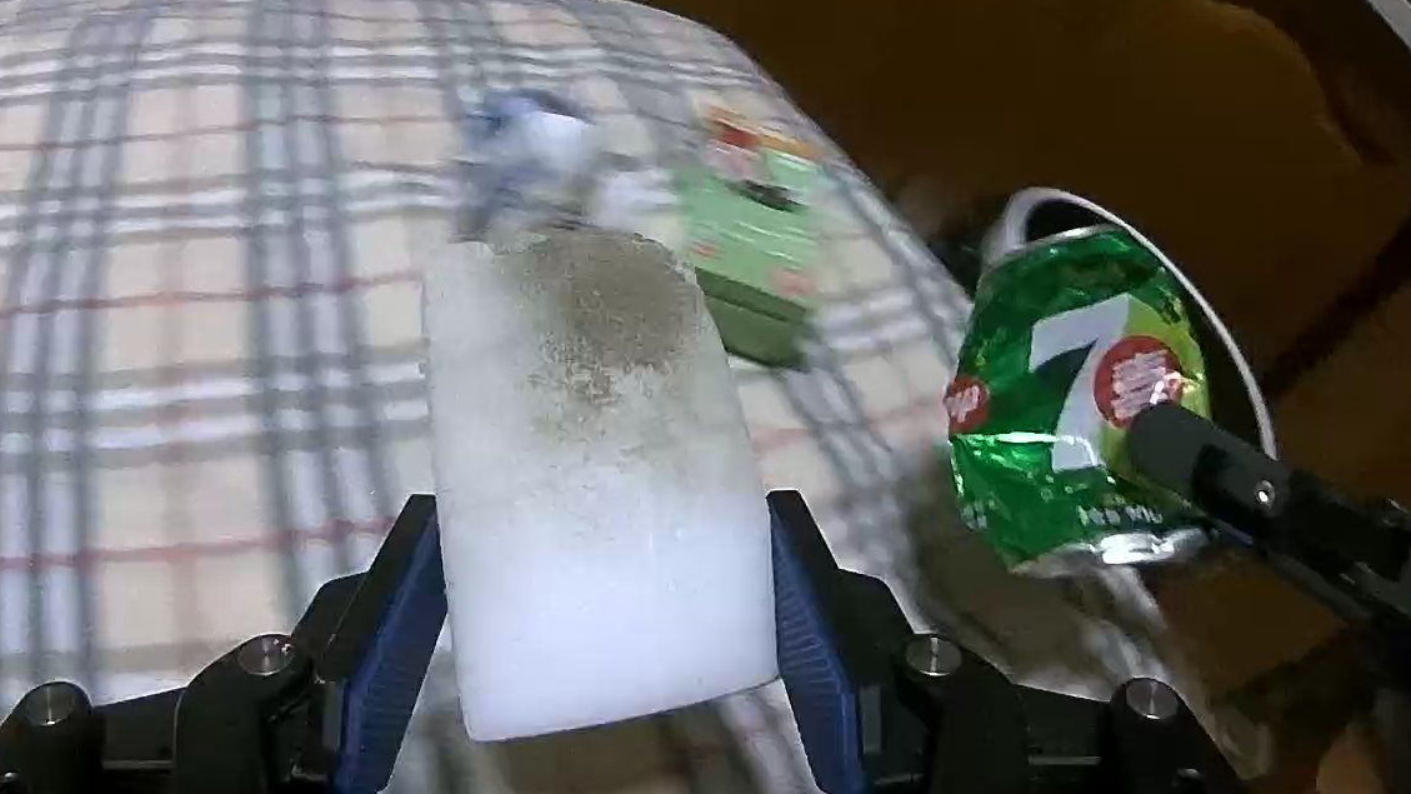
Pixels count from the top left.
**Before grasping, the arm should get the plaid cloth at (26, 286) into the image centre. Should the camera yaw left or right?**
Left.

**In which direction, left or right, would the plaid cloth at (26, 286) travel across the frame if it were taken away from the middle?**
Left.

